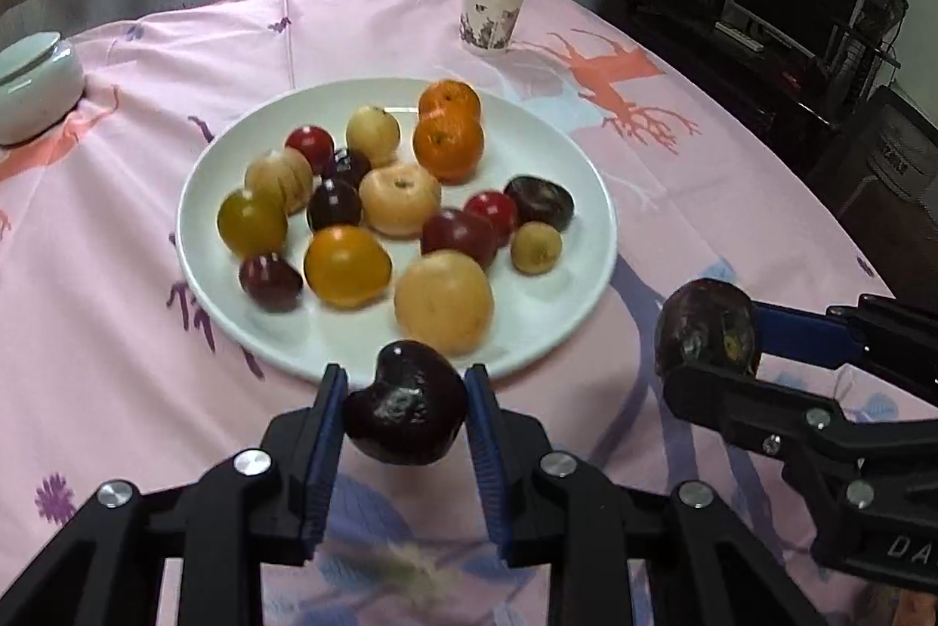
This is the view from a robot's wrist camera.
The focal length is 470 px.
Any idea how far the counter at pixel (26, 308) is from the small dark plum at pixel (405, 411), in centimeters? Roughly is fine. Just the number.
27
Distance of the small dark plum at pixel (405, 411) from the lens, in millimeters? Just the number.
108
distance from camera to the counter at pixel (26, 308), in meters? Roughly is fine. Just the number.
0.23
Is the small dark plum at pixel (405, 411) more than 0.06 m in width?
No.
